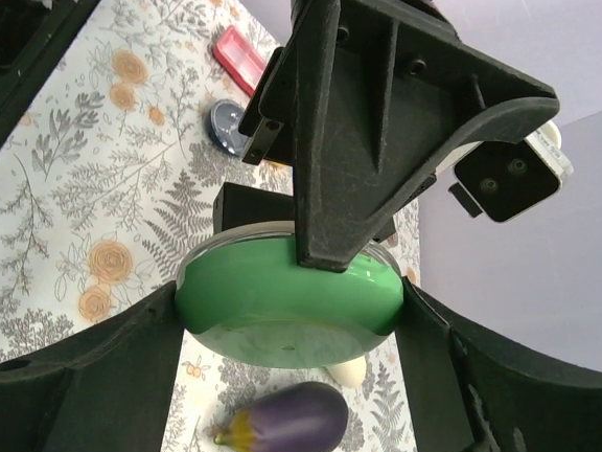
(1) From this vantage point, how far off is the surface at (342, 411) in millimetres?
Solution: 432 mm
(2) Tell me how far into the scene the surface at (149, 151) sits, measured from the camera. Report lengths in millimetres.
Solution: 428 mm
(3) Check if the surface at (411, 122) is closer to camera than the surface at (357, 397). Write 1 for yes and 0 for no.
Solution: 1
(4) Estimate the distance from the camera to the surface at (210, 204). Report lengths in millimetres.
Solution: 471 mm
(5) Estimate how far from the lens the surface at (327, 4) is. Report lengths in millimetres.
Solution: 116 mm
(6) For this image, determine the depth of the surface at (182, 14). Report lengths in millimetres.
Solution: 524 mm
